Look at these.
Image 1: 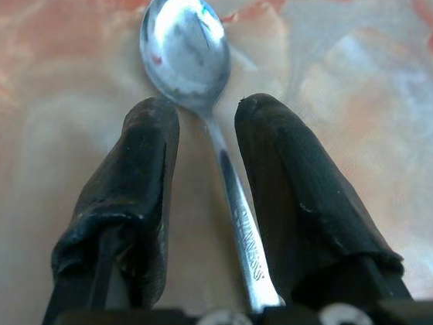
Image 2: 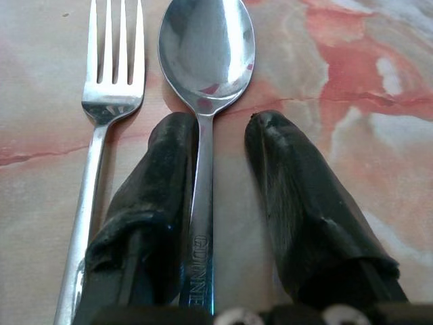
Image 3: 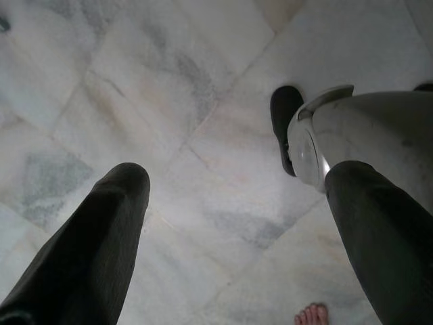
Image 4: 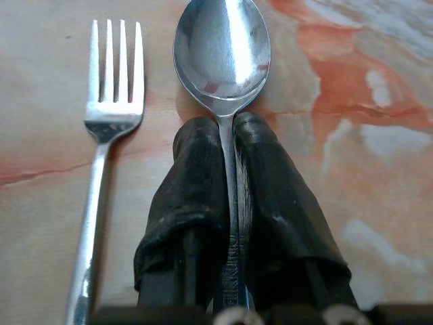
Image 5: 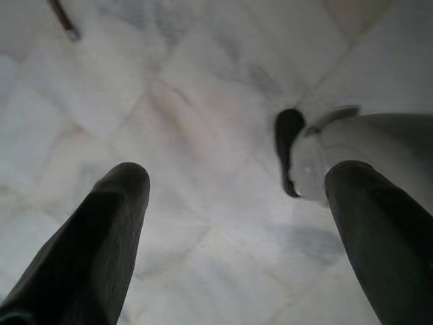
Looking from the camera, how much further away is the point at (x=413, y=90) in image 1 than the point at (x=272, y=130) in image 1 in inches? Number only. 3.2
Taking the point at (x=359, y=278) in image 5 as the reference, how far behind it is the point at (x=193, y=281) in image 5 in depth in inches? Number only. 23.2
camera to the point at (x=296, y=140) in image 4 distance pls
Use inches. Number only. 4.6
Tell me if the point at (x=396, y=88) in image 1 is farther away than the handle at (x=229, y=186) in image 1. yes
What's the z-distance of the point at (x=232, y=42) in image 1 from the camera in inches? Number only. 6.3
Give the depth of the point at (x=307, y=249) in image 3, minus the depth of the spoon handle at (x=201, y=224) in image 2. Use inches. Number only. 22.1
